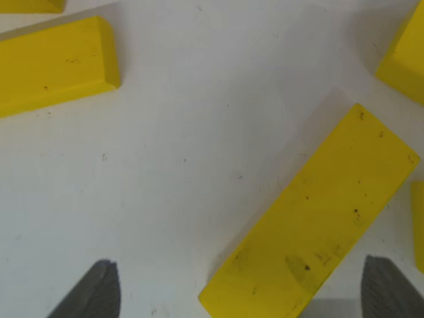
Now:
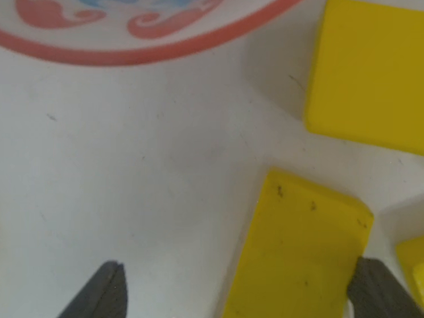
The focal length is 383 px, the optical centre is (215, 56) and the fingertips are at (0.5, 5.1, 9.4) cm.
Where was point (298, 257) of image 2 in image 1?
[359, 163]
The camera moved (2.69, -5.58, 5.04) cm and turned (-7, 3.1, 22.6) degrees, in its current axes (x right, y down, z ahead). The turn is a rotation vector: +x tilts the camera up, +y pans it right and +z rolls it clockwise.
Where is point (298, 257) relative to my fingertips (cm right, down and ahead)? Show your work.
Match in image 1: (359, 163)
Lens distortion: small
With the camera's turn undone = (359, 163) rotated by (7, -3.1, -22.6) degrees = (354, 57)
Disparity in y = 57 - 257 = -200 px
Pixels from centre = 57 - 56 = 1 px
Depth = (focal length * move down - pixels from centre * move ahead) / disparity = (383 * (-5.58) - 1 * 5.04) / (-200) = (-2137.14 - 5.04) / (-200) = -2142.18 / (-200) = 10.7 cm
Right of the camera ≈ 2.3 cm
Down from the camera ≈ 5.3 cm
Offset = (right, down, depth) - fingertips = (2.3, 5.3, 10.7) - (0.5, 5.1, 9.4) = (1.8, 0.2, 1.3) cm
Between the fingers? maybe
